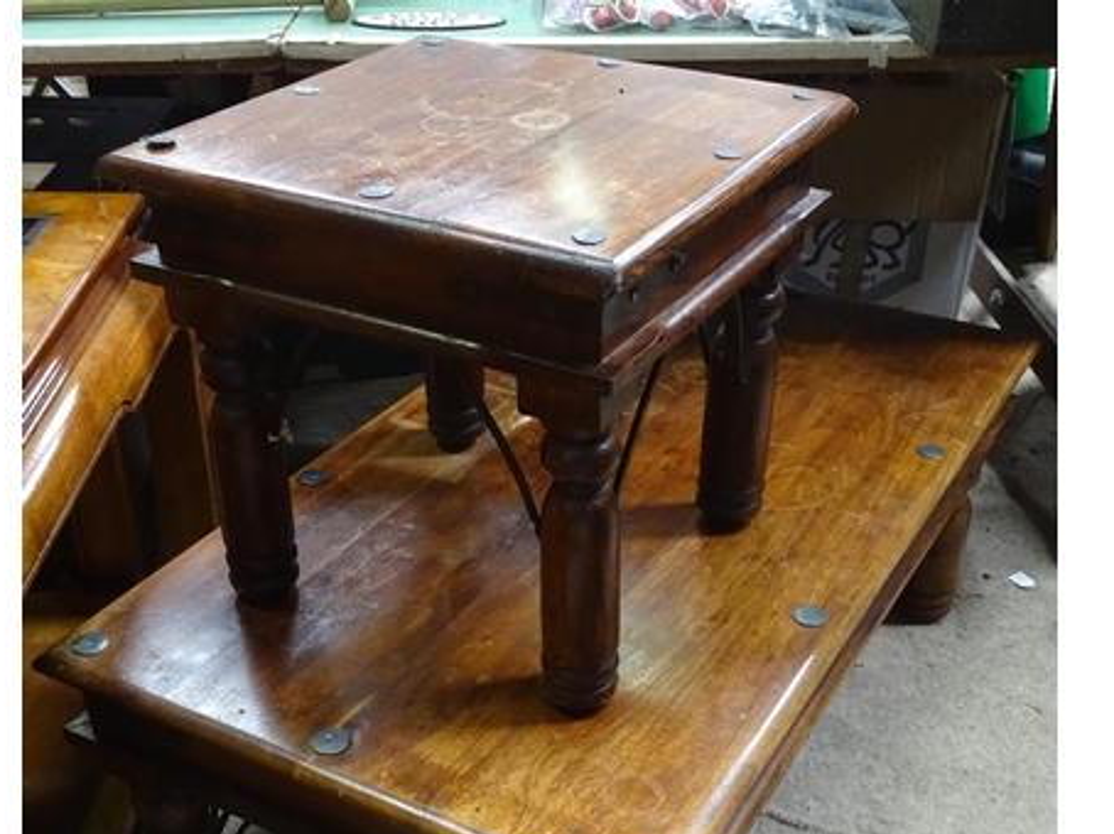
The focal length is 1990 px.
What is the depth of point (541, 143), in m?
1.667
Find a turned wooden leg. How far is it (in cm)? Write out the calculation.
Location: (580, 570)
Opposite edges: (580, 432), (580, 715)
Apparent span = 715 - 432 = 283 px
Real span ≈ 23.2 cm
Depth = focal length × real span / apparent span = 1990 × 23.2 / 283 = 163.1 cm
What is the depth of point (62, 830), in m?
2.047
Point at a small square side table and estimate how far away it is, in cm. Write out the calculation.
Location: (489, 280)
Opposite edges: (143, 258), (776, 295)
Apparent span = √((776 - 143)² + (295 - 258)²) = 634 px
Real span ≈ 51.9 cm
Depth = focal length × real span / apparent span = 1990 × 51.9 / 634 = 162.9 cm
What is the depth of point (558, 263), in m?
1.478
